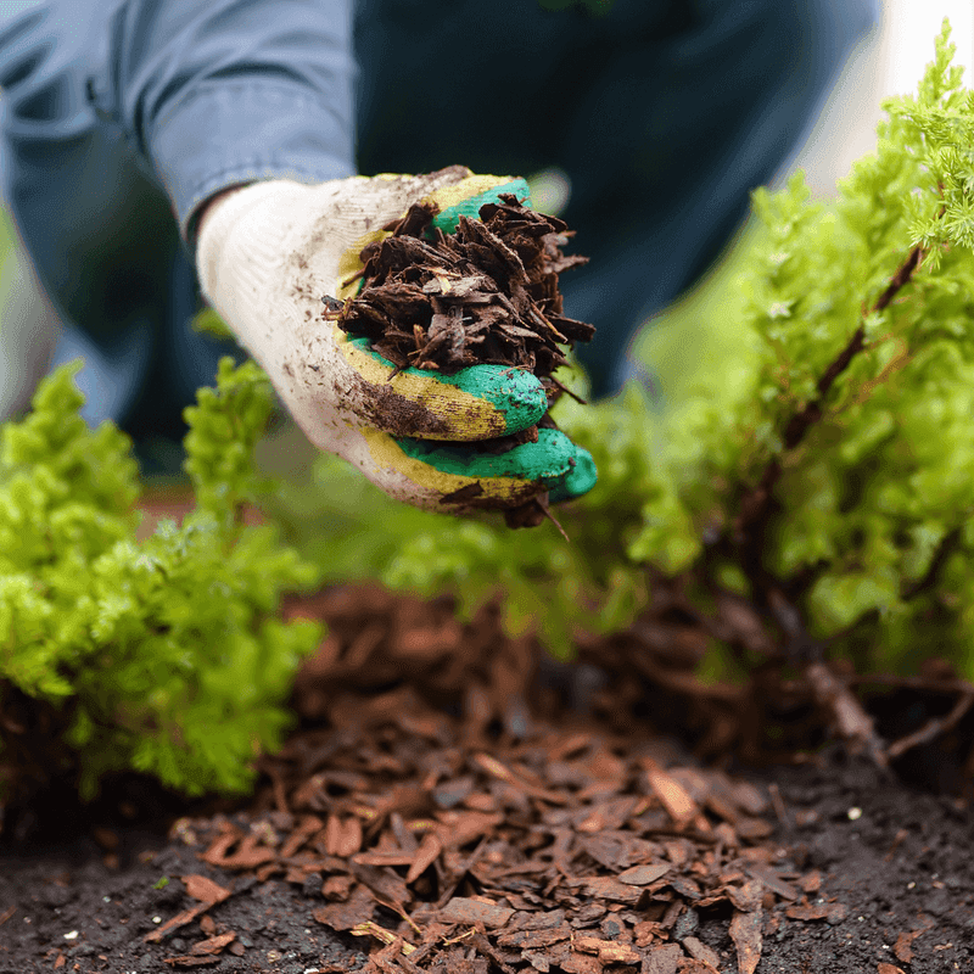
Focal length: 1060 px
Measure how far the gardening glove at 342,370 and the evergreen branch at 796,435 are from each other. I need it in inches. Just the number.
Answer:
8.3
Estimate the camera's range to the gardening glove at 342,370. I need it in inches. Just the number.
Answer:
14.6
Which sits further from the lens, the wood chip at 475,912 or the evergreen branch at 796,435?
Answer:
evergreen branch
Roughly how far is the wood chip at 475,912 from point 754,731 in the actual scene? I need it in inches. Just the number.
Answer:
7.5
